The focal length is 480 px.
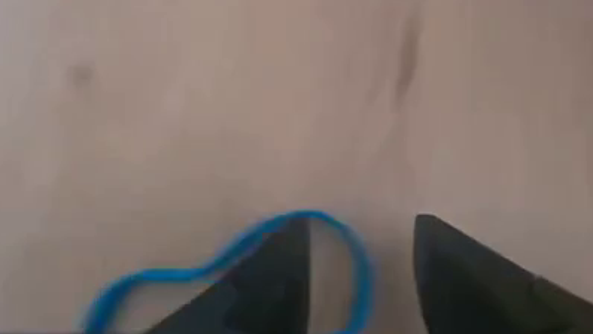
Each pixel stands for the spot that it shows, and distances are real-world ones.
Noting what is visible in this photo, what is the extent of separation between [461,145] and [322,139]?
0.04 metres

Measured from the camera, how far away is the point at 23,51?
13.9cm

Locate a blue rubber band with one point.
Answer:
[154,290]

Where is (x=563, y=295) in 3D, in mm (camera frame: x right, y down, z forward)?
(39, 19, 70)

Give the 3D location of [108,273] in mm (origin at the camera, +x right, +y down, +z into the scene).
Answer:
(-49, 28, 126)

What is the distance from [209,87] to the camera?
0.14 m

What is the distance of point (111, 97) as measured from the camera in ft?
0.45

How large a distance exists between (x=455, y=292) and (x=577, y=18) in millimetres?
101

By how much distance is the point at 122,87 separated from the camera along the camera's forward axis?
13.6 centimetres

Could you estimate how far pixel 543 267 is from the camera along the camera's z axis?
12.3cm

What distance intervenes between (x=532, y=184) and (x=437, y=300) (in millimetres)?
57

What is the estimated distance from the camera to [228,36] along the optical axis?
5.47 inches

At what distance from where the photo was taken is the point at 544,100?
13.3 centimetres

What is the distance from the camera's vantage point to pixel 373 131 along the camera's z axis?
5.19 inches

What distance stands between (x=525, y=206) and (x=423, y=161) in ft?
0.10
